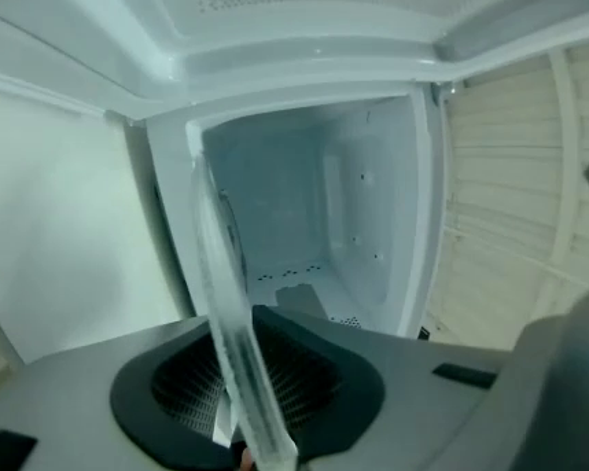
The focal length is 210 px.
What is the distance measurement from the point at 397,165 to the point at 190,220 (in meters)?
0.194

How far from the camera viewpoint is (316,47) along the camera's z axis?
0.248 feet

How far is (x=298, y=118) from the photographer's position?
1.016 ft

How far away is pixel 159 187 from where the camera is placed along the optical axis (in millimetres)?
124

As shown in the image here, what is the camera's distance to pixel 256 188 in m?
0.379

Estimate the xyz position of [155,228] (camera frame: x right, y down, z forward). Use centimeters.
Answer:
(-11.3, -0.4, 14.6)

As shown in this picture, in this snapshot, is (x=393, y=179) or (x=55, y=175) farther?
(x=393, y=179)

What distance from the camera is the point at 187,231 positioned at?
14.0 centimetres

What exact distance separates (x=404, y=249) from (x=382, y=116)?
0.132 metres

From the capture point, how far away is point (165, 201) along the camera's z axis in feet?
0.422

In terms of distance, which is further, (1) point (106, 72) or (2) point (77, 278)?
(2) point (77, 278)

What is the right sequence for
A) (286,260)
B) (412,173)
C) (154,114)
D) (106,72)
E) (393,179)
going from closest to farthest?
(106,72) < (154,114) < (412,173) < (393,179) < (286,260)

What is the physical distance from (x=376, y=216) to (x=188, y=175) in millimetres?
234

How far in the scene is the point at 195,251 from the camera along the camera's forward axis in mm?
147

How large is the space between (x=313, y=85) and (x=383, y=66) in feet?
0.147

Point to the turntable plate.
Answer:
[238,315]

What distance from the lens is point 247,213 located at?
39.3 centimetres

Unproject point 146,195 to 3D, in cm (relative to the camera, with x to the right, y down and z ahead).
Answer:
(-11.5, -3.0, 13.3)
